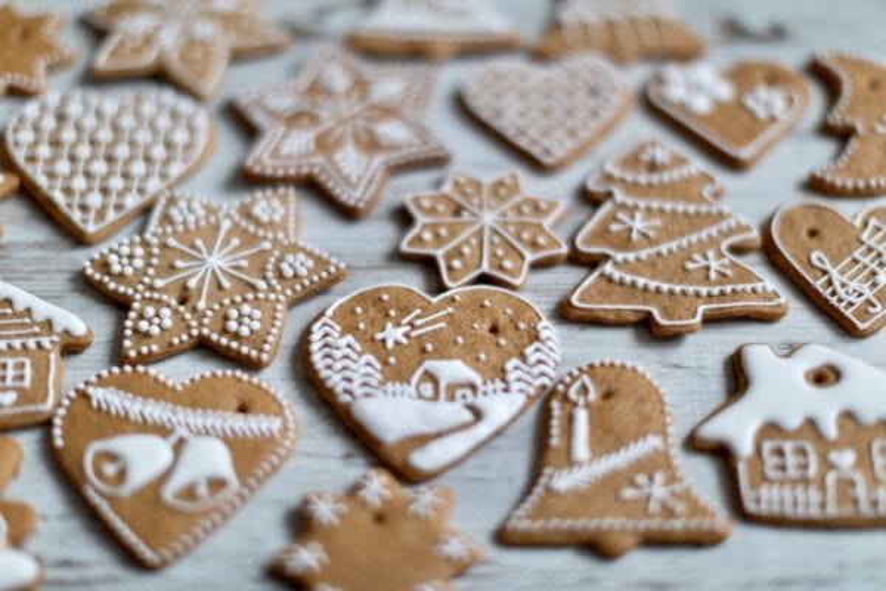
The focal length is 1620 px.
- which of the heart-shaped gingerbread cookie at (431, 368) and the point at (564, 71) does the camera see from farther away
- the point at (564, 71)
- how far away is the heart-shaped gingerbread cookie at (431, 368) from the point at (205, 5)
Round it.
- 19 cm
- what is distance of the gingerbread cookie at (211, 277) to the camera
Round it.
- 51 cm
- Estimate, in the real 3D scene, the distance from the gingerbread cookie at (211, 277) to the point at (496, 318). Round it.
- 9 cm
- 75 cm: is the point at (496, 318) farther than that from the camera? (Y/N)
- N
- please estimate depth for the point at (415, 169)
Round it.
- 56 cm
